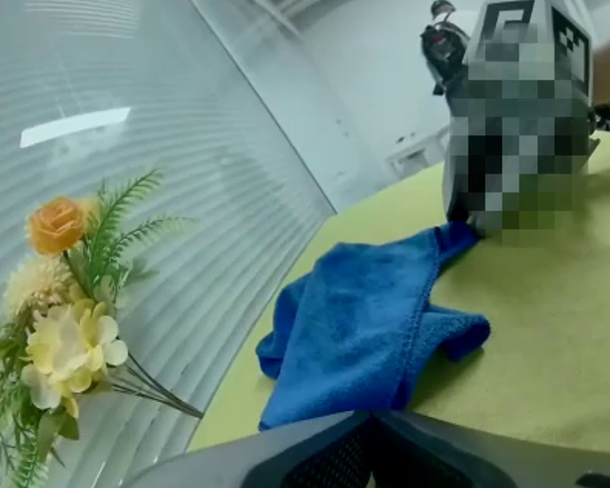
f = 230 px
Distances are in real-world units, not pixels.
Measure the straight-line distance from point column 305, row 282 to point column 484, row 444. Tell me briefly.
It's about 167 mm.
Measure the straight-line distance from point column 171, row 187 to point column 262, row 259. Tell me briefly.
It's about 193 mm.
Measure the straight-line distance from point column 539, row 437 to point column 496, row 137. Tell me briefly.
It's about 192 mm.
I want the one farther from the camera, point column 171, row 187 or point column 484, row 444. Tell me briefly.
Point column 171, row 187, by depth.
